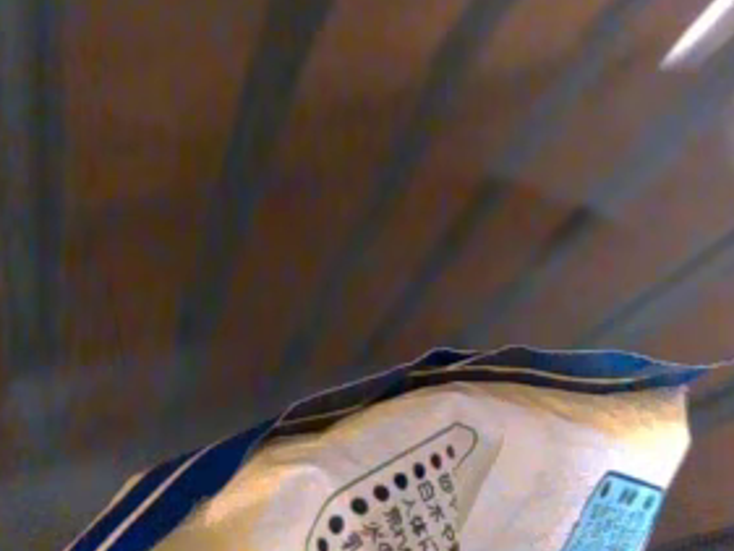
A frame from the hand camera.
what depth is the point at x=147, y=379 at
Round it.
It's about 22 cm away.

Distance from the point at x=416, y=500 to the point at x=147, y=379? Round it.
Around 14 cm, point to point.

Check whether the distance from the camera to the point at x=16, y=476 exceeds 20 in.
no

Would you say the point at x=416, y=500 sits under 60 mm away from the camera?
no

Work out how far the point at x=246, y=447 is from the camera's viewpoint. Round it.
Around 9 cm.

